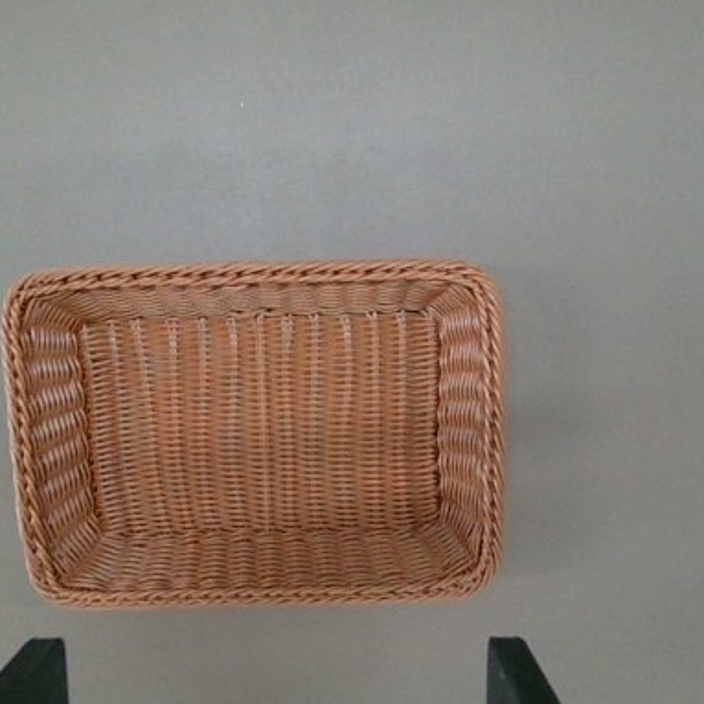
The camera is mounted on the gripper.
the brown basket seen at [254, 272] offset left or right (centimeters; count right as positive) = -4
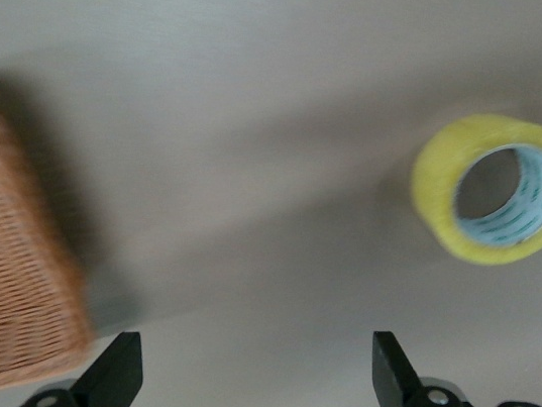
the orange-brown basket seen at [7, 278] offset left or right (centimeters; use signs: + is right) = -23
